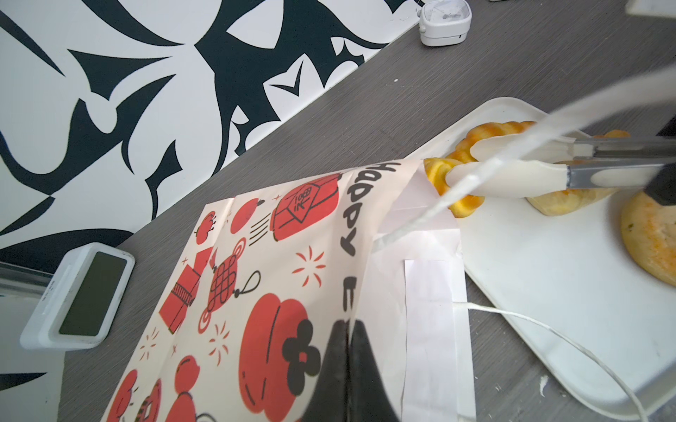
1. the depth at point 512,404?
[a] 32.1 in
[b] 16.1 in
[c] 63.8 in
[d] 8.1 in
d
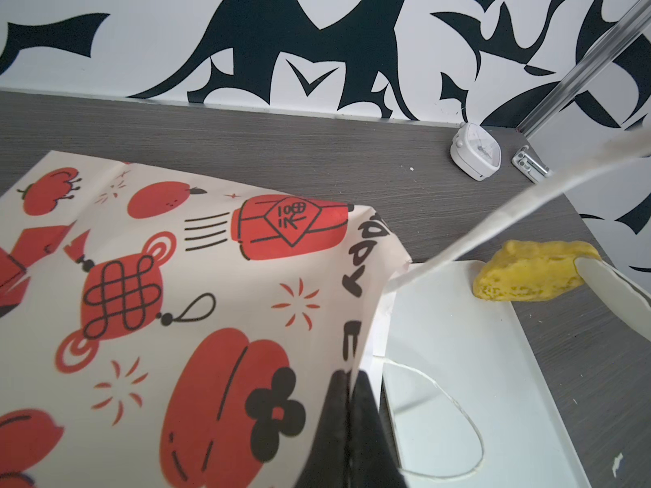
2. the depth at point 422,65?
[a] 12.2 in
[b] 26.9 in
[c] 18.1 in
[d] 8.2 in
c
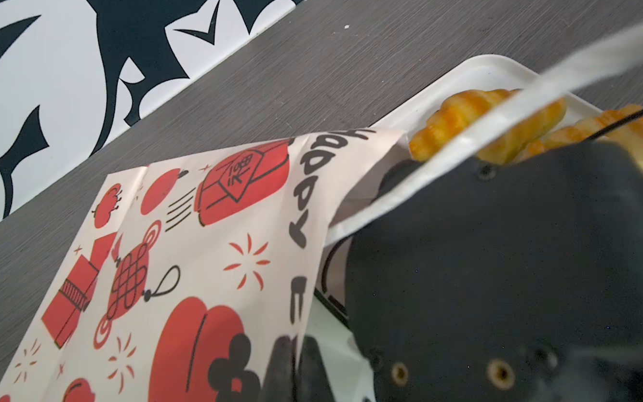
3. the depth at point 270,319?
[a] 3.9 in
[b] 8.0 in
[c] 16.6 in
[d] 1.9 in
a
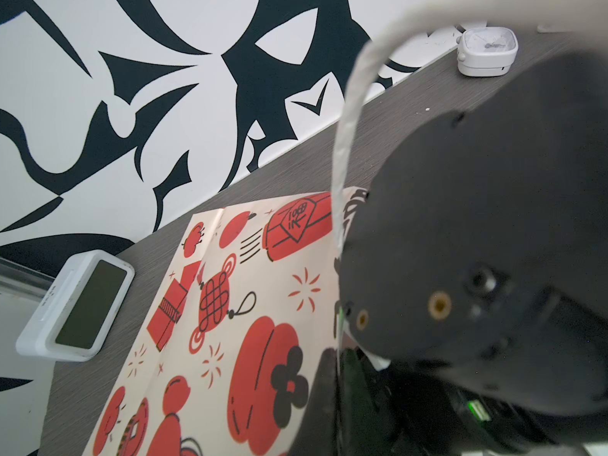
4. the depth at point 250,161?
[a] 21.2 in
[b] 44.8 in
a
